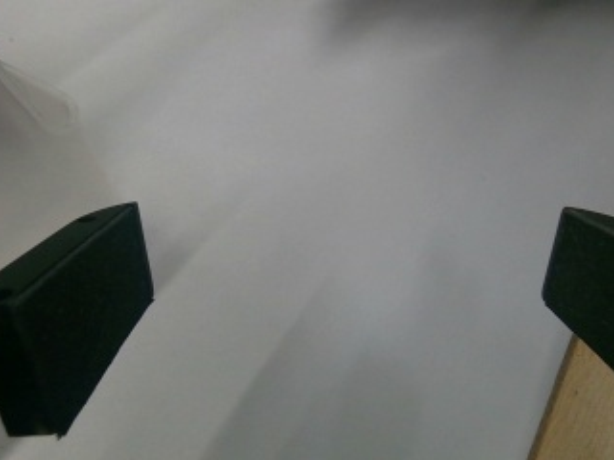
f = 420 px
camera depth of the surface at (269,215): 0.175 m.
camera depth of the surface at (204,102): 0.225 m.
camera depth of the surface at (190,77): 0.240 m.
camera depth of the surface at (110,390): 0.138 m.
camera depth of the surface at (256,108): 0.217 m.
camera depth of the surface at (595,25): 0.230 m.
